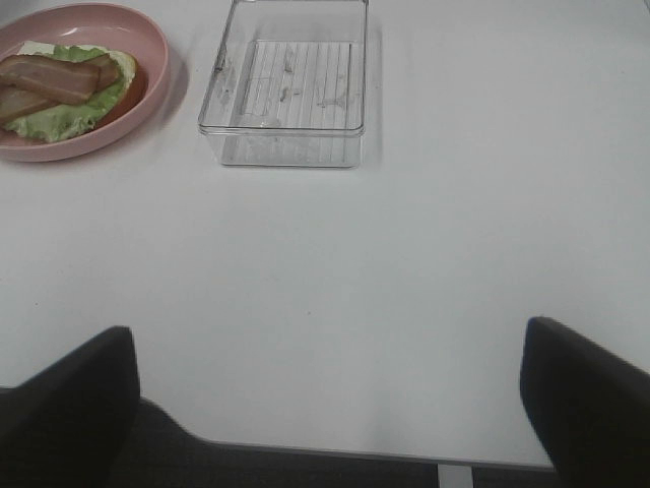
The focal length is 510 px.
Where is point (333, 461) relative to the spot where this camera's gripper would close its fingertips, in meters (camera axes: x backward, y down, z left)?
(-0.183, 0.109, -0.005)

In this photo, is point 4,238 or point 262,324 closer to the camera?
point 262,324

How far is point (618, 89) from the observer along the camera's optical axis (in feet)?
1.52

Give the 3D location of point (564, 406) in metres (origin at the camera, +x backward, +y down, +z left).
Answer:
(-0.103, 0.037, -0.048)

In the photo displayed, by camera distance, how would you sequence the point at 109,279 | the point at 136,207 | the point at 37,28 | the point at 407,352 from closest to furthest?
the point at 407,352 → the point at 109,279 → the point at 136,207 → the point at 37,28

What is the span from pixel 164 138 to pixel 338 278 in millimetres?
213

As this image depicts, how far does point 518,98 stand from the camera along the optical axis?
465mm

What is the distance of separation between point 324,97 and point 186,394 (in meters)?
0.29

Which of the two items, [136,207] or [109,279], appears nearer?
[109,279]

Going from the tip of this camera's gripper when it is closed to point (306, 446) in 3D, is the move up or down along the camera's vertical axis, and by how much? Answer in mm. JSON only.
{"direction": "down", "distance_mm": 103}

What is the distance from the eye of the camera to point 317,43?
0.53m

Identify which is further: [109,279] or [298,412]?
[109,279]

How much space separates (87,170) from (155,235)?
100mm

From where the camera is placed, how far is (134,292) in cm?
37.2

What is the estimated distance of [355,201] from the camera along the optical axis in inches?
16.07

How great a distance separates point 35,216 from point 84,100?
0.11 metres

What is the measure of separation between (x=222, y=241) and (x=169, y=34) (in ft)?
0.91

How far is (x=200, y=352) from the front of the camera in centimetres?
34.4

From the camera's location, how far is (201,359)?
1.119 ft

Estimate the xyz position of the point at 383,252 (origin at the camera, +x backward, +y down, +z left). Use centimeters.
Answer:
(-38.0, 2.1, -4.4)

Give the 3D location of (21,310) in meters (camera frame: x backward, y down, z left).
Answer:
(-0.369, 0.062, 0.218)

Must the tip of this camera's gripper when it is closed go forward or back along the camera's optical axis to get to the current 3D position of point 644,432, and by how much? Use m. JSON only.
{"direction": "back", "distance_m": 0.040}

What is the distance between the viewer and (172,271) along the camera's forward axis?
380mm

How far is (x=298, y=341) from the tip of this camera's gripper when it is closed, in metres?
0.23

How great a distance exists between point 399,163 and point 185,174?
183 mm

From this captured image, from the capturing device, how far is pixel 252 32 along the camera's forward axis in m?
0.54

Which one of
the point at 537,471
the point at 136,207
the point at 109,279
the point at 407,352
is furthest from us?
the point at 136,207
